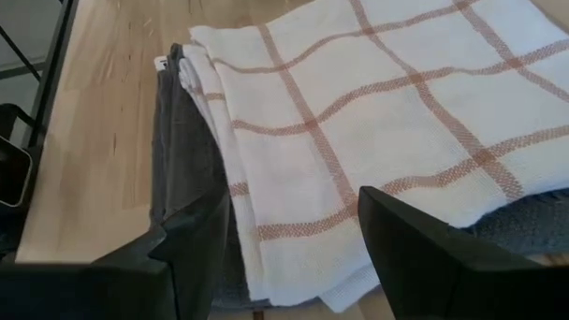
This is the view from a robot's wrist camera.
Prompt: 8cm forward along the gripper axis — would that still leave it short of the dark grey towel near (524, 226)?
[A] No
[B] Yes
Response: A

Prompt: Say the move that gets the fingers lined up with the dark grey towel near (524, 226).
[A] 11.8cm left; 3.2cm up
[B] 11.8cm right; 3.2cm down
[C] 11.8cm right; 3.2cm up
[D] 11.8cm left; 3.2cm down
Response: B

